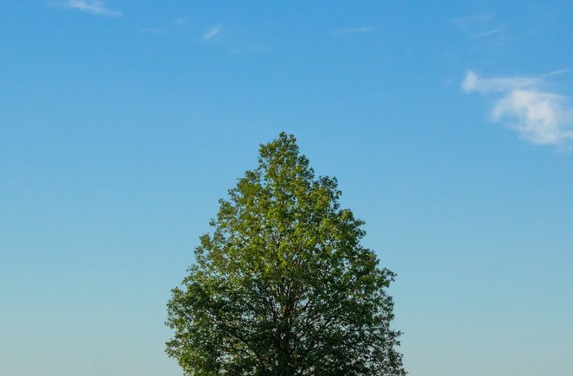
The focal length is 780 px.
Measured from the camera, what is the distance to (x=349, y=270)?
29.2 m

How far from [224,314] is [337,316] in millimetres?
4217

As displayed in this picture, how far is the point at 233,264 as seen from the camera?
29554 mm

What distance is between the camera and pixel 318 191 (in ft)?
98.7

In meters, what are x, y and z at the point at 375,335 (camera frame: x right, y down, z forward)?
(3.36, 5.60, 29.61)

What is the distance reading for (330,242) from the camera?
29.3 meters

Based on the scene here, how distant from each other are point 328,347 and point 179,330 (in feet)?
18.1

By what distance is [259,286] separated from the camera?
29130 mm

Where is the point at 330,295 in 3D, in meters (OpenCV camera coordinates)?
(1.62, 3.98, 28.86)

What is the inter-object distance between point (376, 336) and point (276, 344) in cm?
382

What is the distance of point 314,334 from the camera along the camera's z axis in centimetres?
2925

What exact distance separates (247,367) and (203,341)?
6.25 feet

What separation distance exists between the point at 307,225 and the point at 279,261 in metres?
1.74

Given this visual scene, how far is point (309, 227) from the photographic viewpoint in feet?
96.5

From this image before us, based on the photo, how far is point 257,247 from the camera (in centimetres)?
2921

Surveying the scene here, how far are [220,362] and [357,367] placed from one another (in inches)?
204

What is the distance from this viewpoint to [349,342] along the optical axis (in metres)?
29.3

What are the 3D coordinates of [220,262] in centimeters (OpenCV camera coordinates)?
(-252, 287, 2987)
